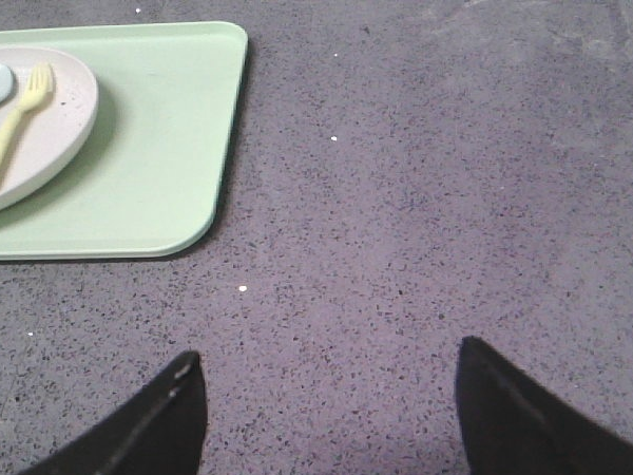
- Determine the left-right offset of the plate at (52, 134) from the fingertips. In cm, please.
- Roughly 21.5 cm to the left for the plate at (52, 134).
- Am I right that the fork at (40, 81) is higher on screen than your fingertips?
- Yes.
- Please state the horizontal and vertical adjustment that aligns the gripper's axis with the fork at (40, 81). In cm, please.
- To center the fork at (40, 81) on the tool axis, the gripper moves 24.6 cm to the left and 4.2 cm up.
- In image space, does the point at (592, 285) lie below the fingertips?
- No.
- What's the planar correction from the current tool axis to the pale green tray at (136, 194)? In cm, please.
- In the gripper's frame, pointing the fingers straight at the pale green tray at (136, 194) calls for a shift of 13.6 cm to the left and 2.7 cm down.
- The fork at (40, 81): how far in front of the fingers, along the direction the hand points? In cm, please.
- 36.2 cm from the fingertips.
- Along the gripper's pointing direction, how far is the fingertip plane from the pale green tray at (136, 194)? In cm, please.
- Approx. 25.3 cm.
